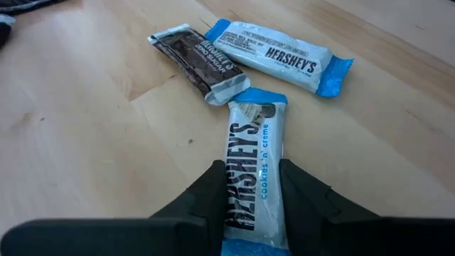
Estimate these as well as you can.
Is the width of the dark brown bar at pixel (199, 63) too great for fingers that open to 2 inches?
(A) No
(B) Yes
Answer:
A
If the dark brown bar at pixel (199, 63) marks the destination, how far should the light blue-and-white candy bar at pixel (254, 145) travel left/right, up/down and forward/back as the camera sees it?
(A) 1.2 inches left, 1.8 inches up and 1.1 inches forward
(B) 1.2 inches right, 1.8 inches down and 1.1 inches forward
(C) 1.2 inches left, 1.8 inches down and 1.1 inches forward
(D) 1.2 inches right, 1.8 inches up and 1.1 inches forward
Answer:
A
